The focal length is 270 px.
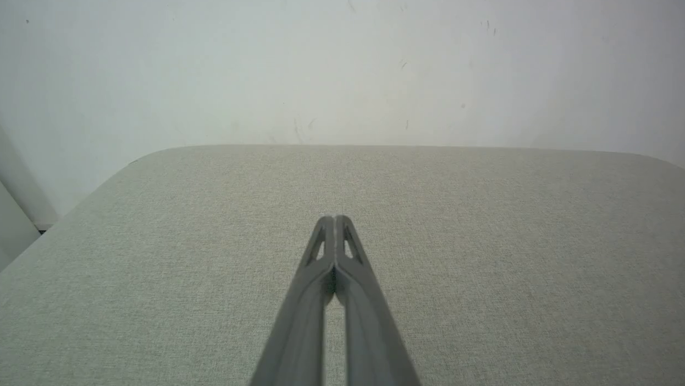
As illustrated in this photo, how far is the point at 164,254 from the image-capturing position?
0.845 feet

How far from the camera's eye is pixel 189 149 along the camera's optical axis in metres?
0.49

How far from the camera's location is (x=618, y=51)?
0.55 metres

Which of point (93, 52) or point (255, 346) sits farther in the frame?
point (93, 52)

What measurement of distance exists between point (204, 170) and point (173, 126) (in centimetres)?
31.5

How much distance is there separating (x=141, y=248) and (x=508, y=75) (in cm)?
72.0

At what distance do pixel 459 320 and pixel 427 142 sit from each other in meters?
0.52

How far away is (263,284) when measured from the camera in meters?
0.23

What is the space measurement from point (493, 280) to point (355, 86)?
0.48 meters

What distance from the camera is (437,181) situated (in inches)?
14.34

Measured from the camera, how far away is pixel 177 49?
52.3cm

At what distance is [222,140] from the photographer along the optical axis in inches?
25.65

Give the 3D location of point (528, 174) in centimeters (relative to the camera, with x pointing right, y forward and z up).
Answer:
(26.3, 37.7, 2.6)

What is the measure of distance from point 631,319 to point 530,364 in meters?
0.11

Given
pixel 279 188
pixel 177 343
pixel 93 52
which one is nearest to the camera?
pixel 177 343

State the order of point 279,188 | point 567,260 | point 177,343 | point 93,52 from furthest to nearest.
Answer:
point 93,52, point 279,188, point 567,260, point 177,343

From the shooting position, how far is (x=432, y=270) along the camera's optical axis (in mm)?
245

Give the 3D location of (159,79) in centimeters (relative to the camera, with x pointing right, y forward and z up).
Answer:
(-39.3, 55.8, 24.3)

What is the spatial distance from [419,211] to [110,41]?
0.67 meters

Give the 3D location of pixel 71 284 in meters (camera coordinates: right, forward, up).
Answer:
(-0.246, 0.235, -0.084)

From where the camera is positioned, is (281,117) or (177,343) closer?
(177,343)

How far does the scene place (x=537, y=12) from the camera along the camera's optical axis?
19.79 inches
